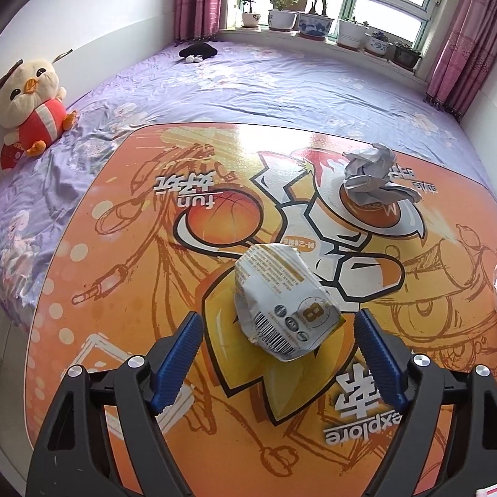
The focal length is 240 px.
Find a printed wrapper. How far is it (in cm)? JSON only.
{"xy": [287, 314], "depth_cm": 11.1}
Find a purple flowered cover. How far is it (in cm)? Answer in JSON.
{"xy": [255, 85], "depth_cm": 83.8}
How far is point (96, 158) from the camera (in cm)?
53.2
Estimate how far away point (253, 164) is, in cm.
21.0
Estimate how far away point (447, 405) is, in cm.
11.3
